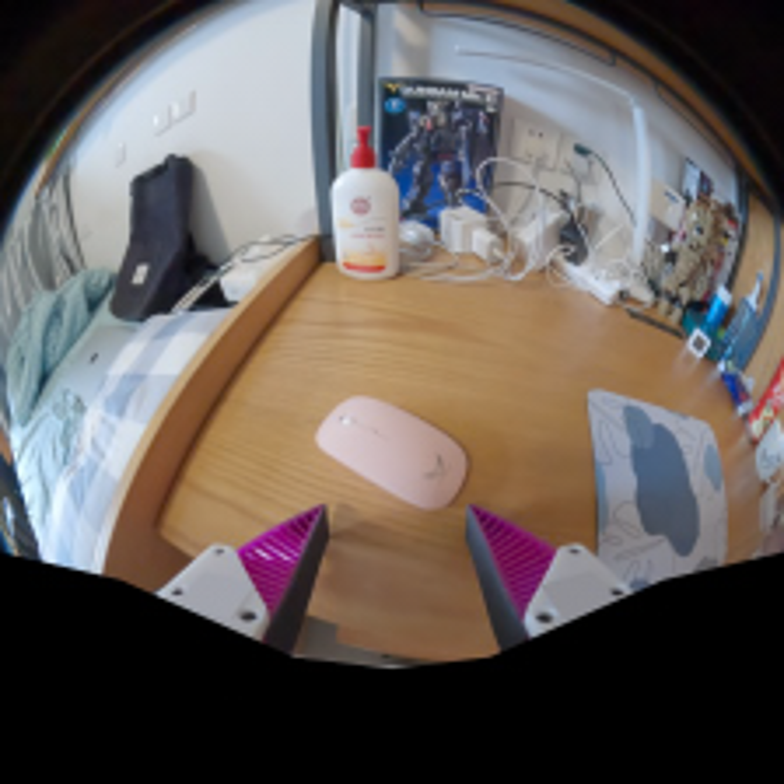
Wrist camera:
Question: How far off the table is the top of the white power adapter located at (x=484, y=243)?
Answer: 4.8 centimeters

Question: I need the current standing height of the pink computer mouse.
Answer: 2.1 centimeters

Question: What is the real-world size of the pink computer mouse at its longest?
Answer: 11.1 centimeters

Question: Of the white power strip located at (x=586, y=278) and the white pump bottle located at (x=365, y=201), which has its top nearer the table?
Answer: the white power strip

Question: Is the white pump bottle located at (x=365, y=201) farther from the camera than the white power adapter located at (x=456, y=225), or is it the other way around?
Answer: the white power adapter

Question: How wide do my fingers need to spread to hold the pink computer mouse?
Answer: 5.5 centimeters

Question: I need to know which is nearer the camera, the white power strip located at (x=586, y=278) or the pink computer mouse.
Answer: the pink computer mouse

